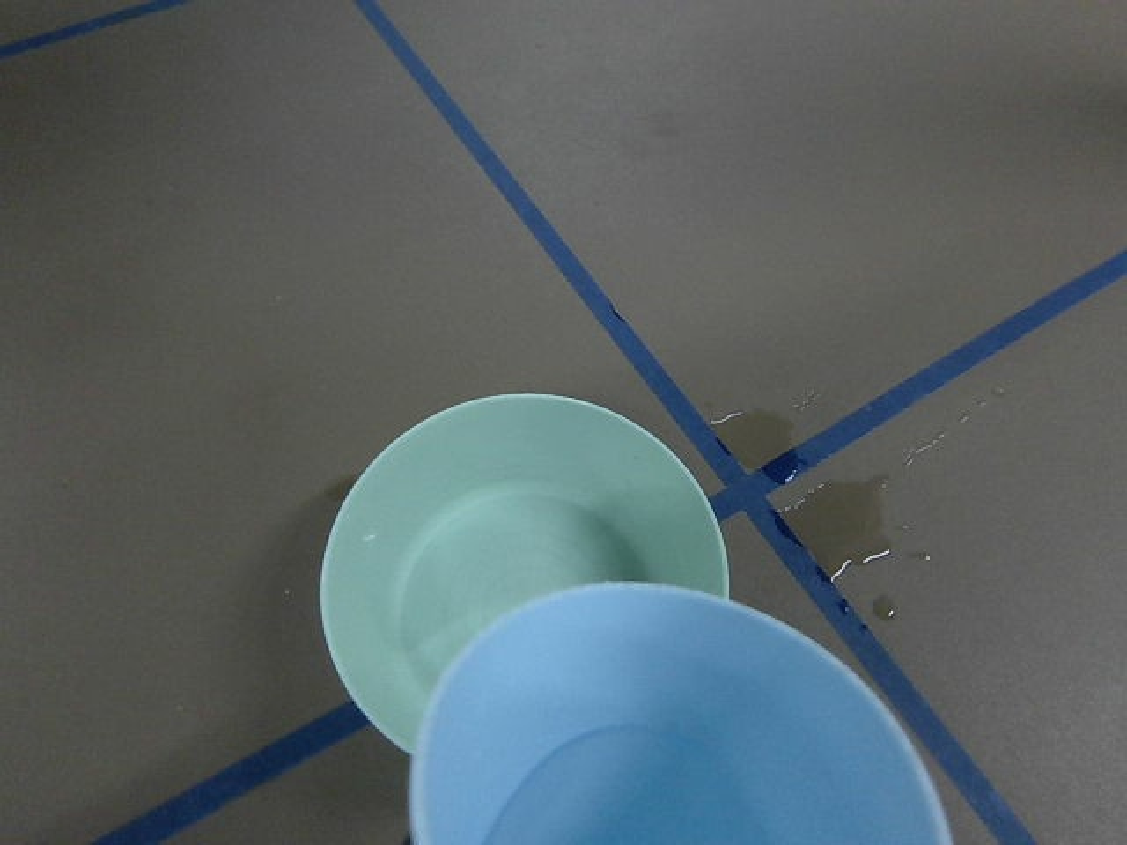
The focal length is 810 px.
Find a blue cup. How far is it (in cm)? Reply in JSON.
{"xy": [624, 713], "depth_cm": 17.2}
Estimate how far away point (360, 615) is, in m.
0.253
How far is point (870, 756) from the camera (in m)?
0.150
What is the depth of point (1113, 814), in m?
0.253
